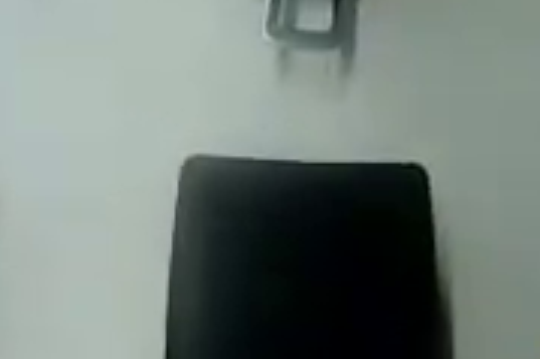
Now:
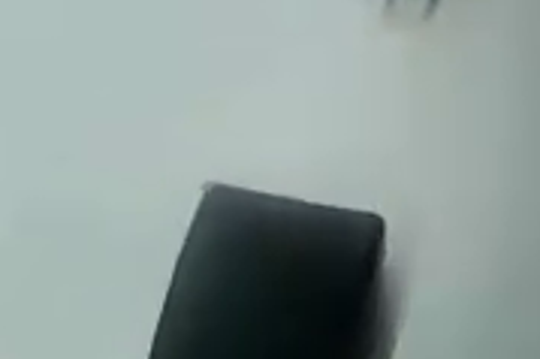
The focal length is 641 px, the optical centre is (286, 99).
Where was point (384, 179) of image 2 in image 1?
out of view
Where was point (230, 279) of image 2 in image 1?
out of view
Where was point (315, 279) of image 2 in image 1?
out of view
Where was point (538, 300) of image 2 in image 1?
[142, 260]
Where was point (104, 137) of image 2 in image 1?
out of view
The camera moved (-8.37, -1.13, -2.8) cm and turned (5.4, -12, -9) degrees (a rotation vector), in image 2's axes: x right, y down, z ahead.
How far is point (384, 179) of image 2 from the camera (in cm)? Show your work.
In image 1: out of view, so can't triangulate
Depth by eye ~ 20.4 cm
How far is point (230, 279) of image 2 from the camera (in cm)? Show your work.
In image 1: out of view, so can't triangulate
Depth by eye ~ 15.1 cm
